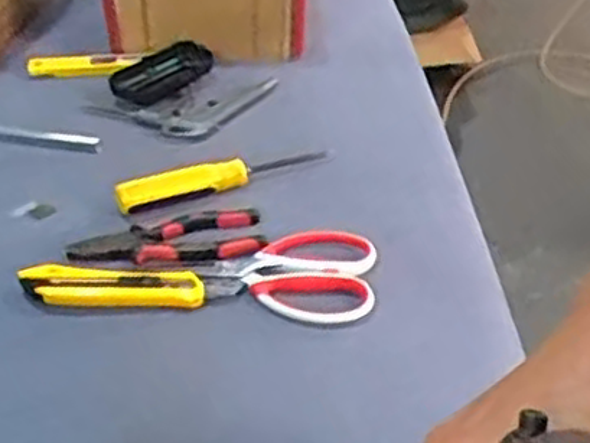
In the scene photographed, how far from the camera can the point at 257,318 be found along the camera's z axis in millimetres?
707

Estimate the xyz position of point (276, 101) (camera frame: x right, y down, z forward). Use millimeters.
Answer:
(-19, -121, 950)

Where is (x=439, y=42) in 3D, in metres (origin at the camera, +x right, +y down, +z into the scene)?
(0.370, -0.459, 2.393)

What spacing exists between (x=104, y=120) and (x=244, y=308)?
30.5 cm

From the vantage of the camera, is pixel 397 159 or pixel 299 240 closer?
pixel 299 240

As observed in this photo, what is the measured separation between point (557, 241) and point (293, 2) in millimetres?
1158

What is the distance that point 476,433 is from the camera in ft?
0.921

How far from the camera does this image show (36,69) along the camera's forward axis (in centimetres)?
100.0

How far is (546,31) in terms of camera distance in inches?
100.84

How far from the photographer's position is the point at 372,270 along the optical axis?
0.743 m

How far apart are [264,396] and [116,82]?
0.436 meters

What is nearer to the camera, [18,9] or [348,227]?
[348,227]

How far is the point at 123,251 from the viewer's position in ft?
2.502

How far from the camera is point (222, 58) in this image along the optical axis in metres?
1.018

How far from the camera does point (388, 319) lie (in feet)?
2.319

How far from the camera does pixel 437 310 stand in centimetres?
70.7

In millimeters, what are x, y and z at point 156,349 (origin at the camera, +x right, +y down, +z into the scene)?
(-101, 94, 689)

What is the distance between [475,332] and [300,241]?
0.165 meters

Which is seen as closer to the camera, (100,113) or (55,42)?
(100,113)

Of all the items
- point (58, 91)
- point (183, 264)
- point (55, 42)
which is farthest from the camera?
point (55, 42)

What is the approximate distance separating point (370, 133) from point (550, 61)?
1.732 meters

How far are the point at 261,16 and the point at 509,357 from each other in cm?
49.1

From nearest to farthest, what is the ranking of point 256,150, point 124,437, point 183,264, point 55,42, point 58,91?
point 124,437, point 183,264, point 256,150, point 58,91, point 55,42
